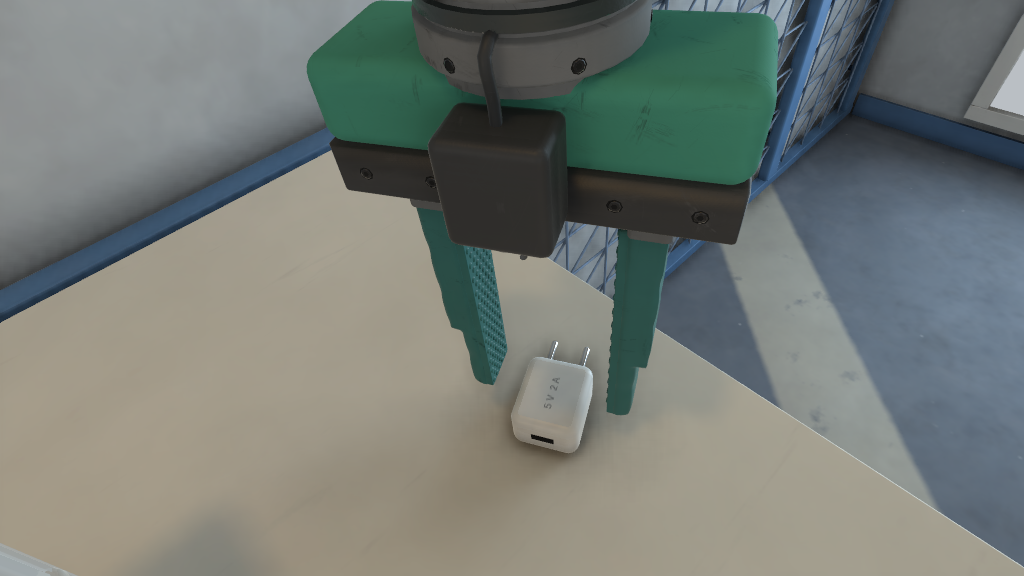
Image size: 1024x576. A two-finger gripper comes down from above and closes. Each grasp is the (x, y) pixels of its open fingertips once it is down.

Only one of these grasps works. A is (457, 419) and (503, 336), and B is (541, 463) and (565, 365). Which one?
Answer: B

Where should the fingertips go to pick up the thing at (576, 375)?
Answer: [[503, 397], [606, 424]]

